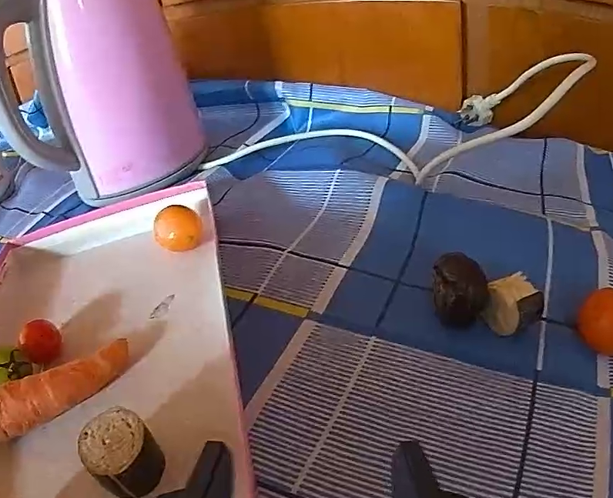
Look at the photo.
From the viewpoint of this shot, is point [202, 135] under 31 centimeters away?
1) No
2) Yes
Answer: 1) No
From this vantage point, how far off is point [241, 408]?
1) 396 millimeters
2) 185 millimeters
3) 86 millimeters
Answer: 2) 185 millimeters
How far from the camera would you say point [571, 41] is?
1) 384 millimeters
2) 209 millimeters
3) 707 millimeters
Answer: 1) 384 millimeters
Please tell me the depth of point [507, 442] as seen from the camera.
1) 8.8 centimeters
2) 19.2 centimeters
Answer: 2) 19.2 centimeters
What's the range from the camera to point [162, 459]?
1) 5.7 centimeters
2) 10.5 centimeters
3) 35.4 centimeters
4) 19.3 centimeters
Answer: 4) 19.3 centimeters
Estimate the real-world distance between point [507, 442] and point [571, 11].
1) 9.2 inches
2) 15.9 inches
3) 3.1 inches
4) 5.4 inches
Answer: 2) 15.9 inches
